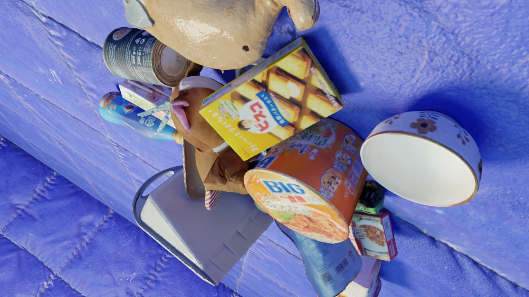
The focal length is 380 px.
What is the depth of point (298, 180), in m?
0.446
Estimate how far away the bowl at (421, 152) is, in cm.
38.5
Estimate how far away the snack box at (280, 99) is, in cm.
43.1
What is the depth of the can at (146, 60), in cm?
53.3
